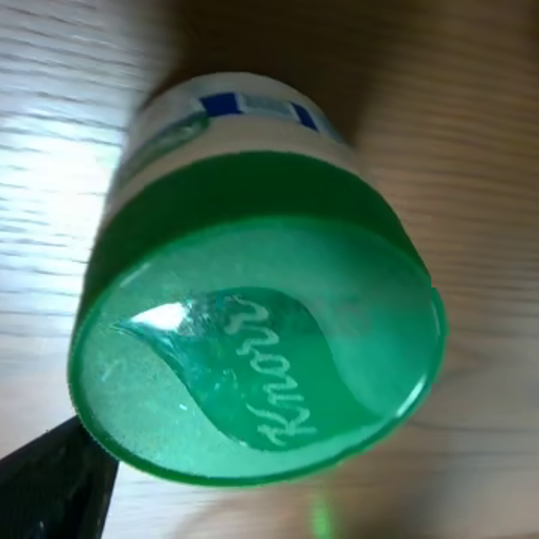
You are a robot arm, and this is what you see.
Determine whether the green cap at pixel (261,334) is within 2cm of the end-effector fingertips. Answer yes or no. no
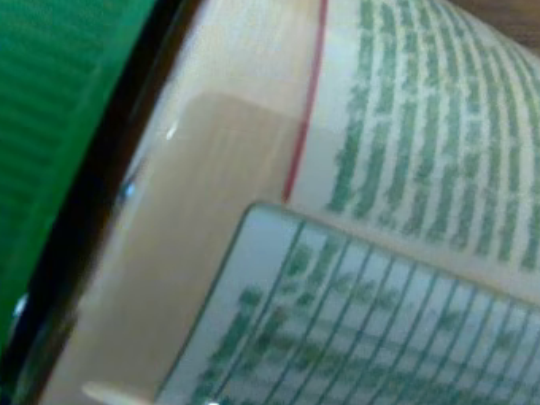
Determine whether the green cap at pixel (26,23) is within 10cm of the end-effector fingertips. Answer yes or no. yes
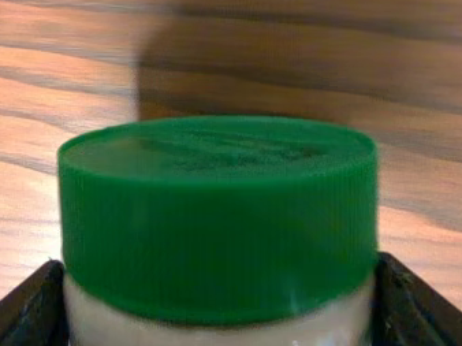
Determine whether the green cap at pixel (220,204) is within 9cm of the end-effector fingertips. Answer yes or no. yes
